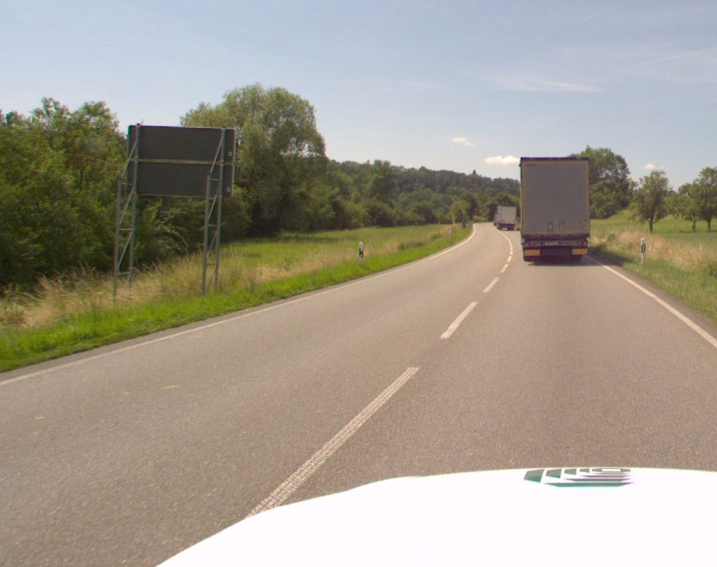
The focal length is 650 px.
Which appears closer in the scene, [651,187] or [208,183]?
[208,183]

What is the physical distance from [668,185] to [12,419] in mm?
57043

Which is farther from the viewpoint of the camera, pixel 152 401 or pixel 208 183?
pixel 208 183

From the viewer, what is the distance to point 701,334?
7.97m

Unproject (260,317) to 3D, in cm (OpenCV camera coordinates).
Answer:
(-147, 54, 1231)

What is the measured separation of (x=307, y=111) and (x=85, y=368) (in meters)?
63.4

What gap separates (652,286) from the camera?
46.8ft

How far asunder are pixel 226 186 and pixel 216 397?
10157 mm

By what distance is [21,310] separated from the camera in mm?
13102

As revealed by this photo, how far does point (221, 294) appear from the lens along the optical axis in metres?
15.0

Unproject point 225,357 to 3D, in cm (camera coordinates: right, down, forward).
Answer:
(-139, 82, 867)

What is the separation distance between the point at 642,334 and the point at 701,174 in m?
53.7

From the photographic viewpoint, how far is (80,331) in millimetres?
10473

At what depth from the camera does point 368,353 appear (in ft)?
27.3

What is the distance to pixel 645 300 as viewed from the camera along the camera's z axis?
38.5 feet

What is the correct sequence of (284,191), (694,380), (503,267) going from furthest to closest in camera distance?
(284,191) → (503,267) → (694,380)

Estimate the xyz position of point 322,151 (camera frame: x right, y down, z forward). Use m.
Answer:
(-3.16, -13.77, 72.81)

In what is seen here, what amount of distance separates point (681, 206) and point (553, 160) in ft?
128

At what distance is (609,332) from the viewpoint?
856 centimetres

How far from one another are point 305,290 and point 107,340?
258 inches

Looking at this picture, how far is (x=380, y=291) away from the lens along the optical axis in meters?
16.0

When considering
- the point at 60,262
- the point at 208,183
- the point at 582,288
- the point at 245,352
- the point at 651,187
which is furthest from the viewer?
the point at 651,187

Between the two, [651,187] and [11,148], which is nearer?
[11,148]
